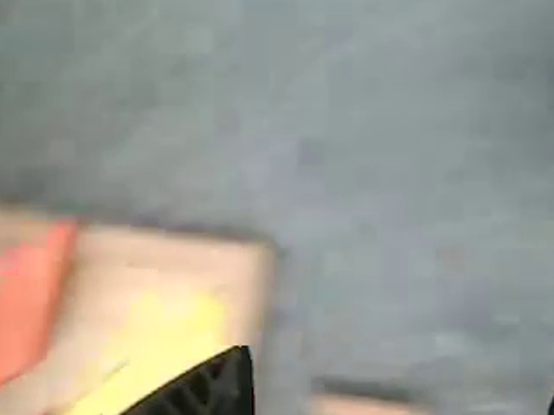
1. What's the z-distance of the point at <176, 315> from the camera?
25.1 centimetres.
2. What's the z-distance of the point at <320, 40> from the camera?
24.8 centimetres.
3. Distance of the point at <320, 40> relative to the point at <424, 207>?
6.1 centimetres.
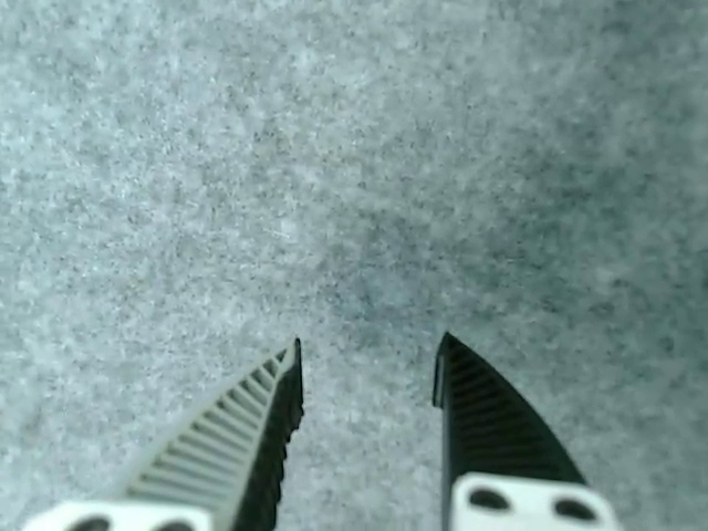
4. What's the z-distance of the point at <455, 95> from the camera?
12.0 centimetres.
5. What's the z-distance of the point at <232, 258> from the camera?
13.5 centimetres.
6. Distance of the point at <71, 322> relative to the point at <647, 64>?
16.2 centimetres.
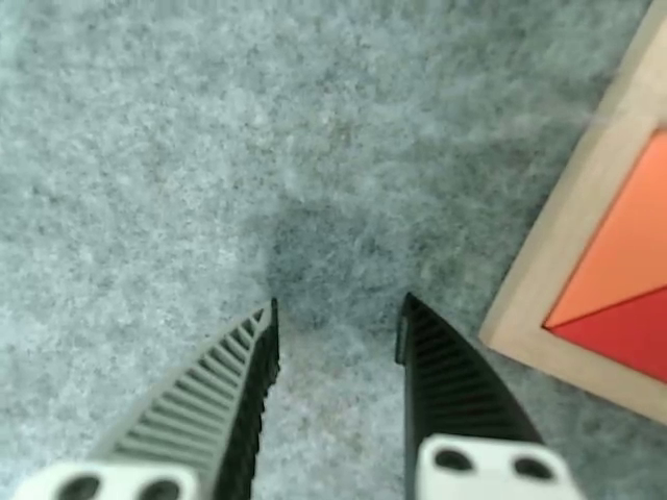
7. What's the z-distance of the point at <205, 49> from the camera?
10.3 centimetres.
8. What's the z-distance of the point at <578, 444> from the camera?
12.1 centimetres.
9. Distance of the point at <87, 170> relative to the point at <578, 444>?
13.9 centimetres.
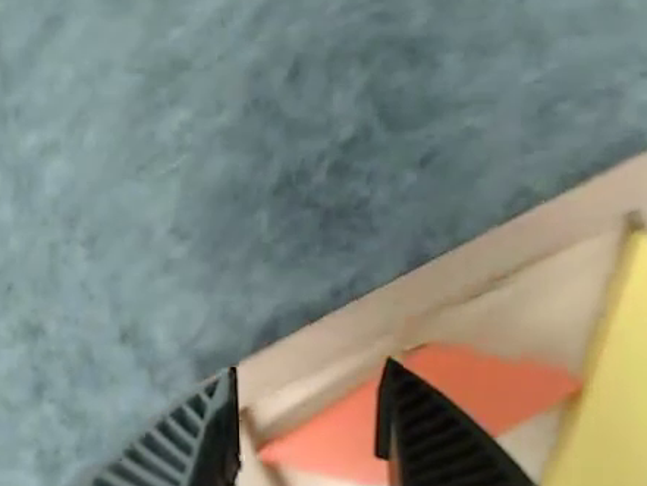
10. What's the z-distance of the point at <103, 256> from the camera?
14.9 centimetres.
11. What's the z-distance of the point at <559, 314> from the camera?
14.2 centimetres.
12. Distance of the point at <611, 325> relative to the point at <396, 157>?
5.6 centimetres.
